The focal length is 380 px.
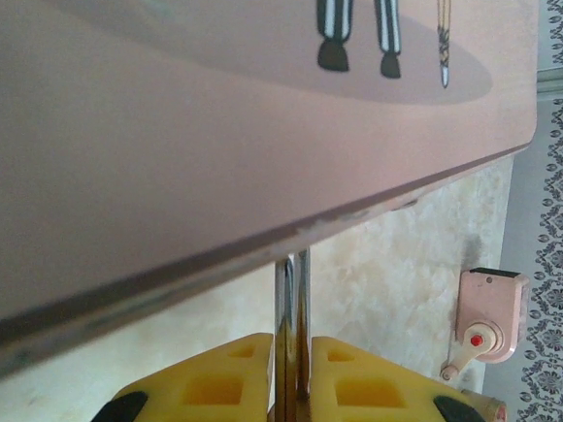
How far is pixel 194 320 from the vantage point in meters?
0.136

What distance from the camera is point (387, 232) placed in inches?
9.97

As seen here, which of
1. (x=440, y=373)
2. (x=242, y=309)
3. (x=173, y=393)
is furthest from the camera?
(x=440, y=373)

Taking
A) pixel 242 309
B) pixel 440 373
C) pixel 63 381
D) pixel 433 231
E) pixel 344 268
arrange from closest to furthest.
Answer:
pixel 63 381, pixel 242 309, pixel 344 268, pixel 433 231, pixel 440 373

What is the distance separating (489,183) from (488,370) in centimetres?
30.6

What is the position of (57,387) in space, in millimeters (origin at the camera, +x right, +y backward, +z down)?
(-61, -103, 48)

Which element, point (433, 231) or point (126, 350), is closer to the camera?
point (126, 350)

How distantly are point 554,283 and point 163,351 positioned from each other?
2.064 ft

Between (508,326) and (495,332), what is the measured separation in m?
0.013

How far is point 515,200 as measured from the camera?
2.058 feet

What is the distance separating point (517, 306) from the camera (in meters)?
0.356

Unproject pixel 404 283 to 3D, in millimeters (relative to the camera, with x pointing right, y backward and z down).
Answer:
(90, -279, 54)

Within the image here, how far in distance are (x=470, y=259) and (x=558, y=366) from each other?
0.271m

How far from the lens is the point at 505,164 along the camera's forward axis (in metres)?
0.532

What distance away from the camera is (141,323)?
120 millimetres

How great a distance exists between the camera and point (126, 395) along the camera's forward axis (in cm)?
6.3

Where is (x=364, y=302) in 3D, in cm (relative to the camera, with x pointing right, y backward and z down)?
(5.1, -23.3, 5.6)

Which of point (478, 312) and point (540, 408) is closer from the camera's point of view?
point (478, 312)

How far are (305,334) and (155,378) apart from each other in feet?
0.104

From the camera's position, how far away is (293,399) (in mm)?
78

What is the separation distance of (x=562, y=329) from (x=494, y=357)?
271 millimetres

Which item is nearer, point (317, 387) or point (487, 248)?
point (317, 387)

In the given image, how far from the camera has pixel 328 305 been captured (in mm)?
203
